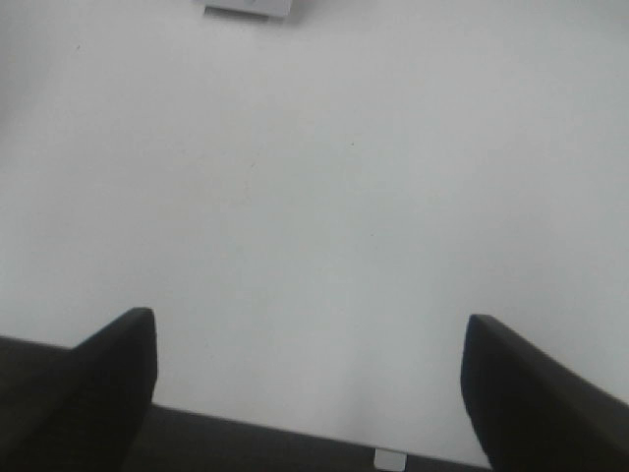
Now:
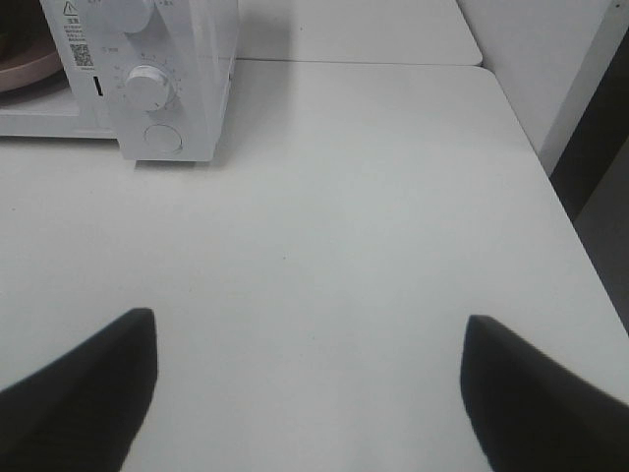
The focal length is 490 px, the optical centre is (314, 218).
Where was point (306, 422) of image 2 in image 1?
[353, 319]
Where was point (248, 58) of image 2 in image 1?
out of view
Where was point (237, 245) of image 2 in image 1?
[305, 123]
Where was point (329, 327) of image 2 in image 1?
[390, 229]
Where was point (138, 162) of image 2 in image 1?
[207, 8]
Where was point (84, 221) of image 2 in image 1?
[148, 71]
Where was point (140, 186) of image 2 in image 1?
[208, 37]
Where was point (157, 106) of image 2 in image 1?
out of view
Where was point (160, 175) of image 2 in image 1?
[230, 27]
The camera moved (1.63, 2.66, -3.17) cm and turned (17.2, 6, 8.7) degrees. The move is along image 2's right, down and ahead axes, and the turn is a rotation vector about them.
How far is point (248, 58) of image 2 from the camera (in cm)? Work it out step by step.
Same point in image 1: out of view, so can't triangulate
Estimated depth ≈ 69.9 cm
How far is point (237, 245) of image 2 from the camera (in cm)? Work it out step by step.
Same point in image 1: (305, 123)
Lens distortion: small
Without the rotation = (305, 123) rotated by (-17.2, -6, -8.7) degrees = (251, 277)
Parallax in y = 277 - 245 = 32 px
Pixels from centre = 277 - 218 = 59 px
Depth = (focal length × move down - pixels from centre × move ahead) / parallax = (490 × 2.66 - 59 × (-3.17)) / 32 = (1303.4 - (-187.03)) / 32 = 1490.43 / 32 = 46.6 cm
